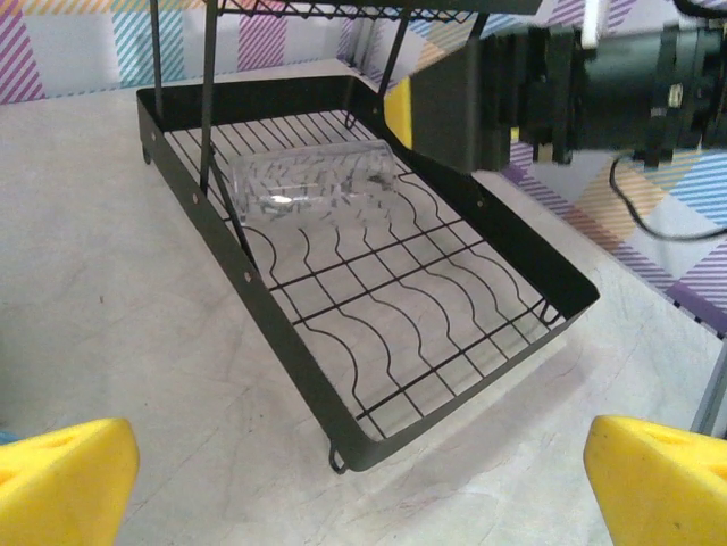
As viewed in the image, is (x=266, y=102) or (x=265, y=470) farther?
(x=266, y=102)

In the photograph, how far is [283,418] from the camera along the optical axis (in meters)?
0.327

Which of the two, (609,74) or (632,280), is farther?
(632,280)

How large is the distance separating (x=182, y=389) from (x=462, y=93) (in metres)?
0.268

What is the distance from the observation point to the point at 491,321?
44.7cm

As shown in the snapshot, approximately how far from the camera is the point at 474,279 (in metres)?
0.483

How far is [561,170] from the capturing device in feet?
2.193

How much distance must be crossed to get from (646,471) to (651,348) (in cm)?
49.5

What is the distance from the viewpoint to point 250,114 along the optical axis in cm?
53.9

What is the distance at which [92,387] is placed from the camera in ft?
1.001

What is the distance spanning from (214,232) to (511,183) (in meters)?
0.529

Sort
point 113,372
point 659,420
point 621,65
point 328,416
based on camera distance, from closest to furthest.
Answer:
point 621,65 → point 328,416 → point 113,372 → point 659,420

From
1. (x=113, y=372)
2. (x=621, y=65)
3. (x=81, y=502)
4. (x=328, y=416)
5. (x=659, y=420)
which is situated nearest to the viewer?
(x=81, y=502)

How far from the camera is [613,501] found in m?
0.085

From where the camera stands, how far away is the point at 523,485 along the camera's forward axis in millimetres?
341

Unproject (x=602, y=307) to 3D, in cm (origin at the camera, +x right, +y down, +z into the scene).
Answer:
(28.3, 3.8, 51.1)

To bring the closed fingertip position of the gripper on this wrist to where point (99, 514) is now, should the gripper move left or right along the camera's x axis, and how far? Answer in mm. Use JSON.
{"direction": "left", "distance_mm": 48}

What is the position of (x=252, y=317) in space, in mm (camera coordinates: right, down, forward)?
(-88, 37, 376)

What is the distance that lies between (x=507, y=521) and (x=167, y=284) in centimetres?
32.3

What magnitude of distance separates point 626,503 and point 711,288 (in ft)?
2.178

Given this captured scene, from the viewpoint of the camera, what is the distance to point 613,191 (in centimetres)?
62.9

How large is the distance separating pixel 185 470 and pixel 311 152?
337 millimetres

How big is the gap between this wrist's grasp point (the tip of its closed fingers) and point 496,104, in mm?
174

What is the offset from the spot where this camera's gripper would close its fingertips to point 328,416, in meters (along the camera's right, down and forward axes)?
(-0.019, 0.058, 0.200)

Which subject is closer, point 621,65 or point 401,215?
point 621,65

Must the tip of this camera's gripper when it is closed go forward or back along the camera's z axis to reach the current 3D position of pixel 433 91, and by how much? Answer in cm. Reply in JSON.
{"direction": "forward", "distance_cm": 12.3}

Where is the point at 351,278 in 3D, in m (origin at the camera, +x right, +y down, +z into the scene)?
(-0.005, 0.003, 0.437)
